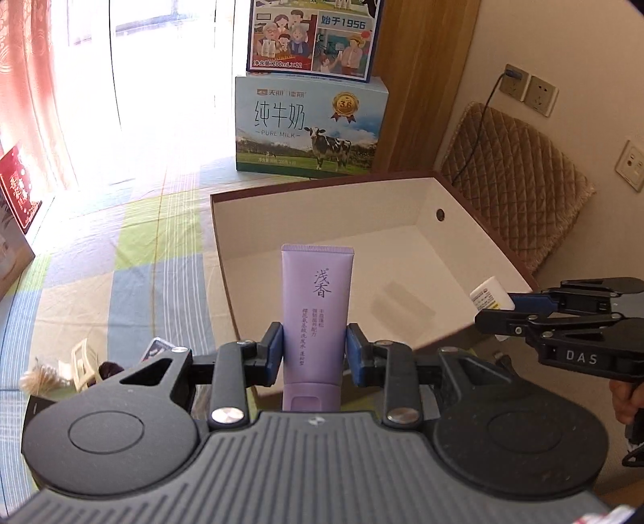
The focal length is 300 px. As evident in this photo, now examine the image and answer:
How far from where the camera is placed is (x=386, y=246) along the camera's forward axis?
480 millimetres

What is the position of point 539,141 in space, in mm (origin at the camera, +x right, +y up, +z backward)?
(535, 276, -531)

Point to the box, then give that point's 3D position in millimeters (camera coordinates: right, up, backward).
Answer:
(483, 238), at (234, 25, -373)

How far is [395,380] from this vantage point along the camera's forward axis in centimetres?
7.6

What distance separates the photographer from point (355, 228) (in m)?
0.47

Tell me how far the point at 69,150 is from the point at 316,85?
1.31 meters

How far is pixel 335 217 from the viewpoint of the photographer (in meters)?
0.44

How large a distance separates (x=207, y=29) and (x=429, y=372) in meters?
1.70

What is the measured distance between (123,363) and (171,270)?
0.16 meters

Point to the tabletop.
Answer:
(121,282)

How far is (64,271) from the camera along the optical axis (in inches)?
14.29

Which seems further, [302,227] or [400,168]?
[400,168]

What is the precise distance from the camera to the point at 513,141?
59.9cm

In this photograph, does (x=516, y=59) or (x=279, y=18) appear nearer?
(x=279, y=18)

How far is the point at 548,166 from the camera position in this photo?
0.52 metres

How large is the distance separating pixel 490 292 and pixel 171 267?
1.315 feet

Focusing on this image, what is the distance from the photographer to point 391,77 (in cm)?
64.4

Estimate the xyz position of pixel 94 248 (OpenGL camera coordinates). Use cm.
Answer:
(-37.2, 1.4, -40.5)

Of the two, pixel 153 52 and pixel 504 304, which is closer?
pixel 504 304
